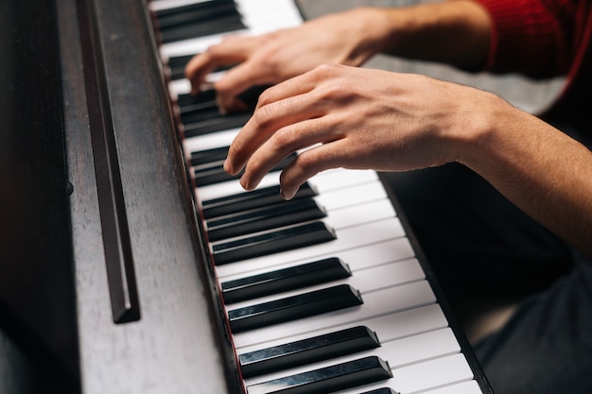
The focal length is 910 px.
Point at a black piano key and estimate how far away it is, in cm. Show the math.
Pixel: (308, 351)
Edges: (240, 368), (374, 335)
Apparent span = √((374 - 240)² + (368 - 335)²) = 138 px
True span ≈ 9.0 cm
Distance = focal length · true span / apparent span = 910 · 9.0 / 138 = 59.3 cm
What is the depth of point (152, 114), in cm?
64.4
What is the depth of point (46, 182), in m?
0.572
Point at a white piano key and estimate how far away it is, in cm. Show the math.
Pixel: (387, 352)
Edges: (245, 381), (455, 341)
Apparent span = √((455 - 245)² + (381 - 341)²) = 214 px
True span ≈ 14.1 cm
Distance = focal length · true span / apparent span = 910 · 14.1 / 214 = 60.0 cm
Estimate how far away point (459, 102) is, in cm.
61.9
